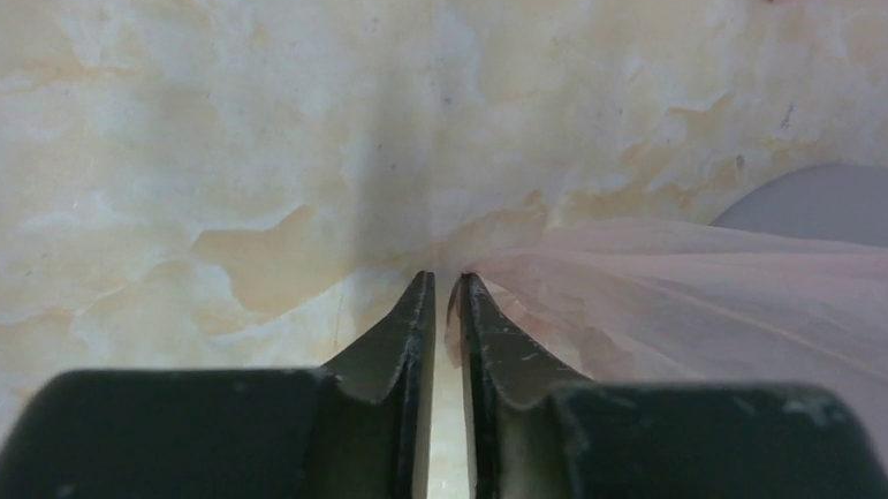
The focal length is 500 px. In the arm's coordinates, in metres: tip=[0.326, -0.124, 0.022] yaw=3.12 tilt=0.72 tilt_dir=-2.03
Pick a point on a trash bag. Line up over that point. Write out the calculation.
Trash bag: pixel (699, 280)
Where the gripper would land: (440, 280)
Gap right in the picture ≈ 0.096 m
Gap up in the picture ≈ -0.009 m
Picture right, in the arm's axes = (cos(yaw), sin(yaw)) = (cos(3.12), sin(3.12)) = (-1.000, 0.022)
Picture up, in the arm's axes = (-sin(yaw), cos(yaw)) = (-0.022, -1.000)
Move = gap right × picture right + gap up × picture up = 0.096 × (-1.000, 0.022) + (-0.009) × (-0.022, -1.000) = (-0.096, 0.011) m
Goal = tip + move = (0.326, -0.124) + (-0.096, 0.011) = (0.230, -0.113) m
Distance to move = √((-0.096)² + 0.011²) = 0.097 m
Lined up already (within 0.02 m)? 0.097 ≥ 0.02, so no
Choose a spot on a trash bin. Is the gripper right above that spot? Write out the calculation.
Trash bin: pixel (837, 202)
Where the gripper would land: (440, 280)
Gap right in the picture ≈ 0.158 m
Gap up in the picture ≈ 0.017 m
Picture right, in the arm's axes = (cos(yaw), sin(yaw)) = (cos(3.12), sin(3.12)) = (-1.000, 0.022)
Picture up, in the arm's axes = (-sin(yaw), cos(yaw)) = (-0.022, -1.000)
Move = gap right × picture right + gap up × picture up = 0.158 × (-1.000, 0.022) + 0.017 × (-0.022, -1.000) = (-0.158, -0.014) m
Goal = tip + move = (0.326, -0.124) + (-0.158, -0.014) = (0.168, -0.138) m
Distance to move = √((-0.158)² + (-0.014)²) = 0.159 m
Lined up (within 0.02 m)? 0.159 ≥ 0.02, so no
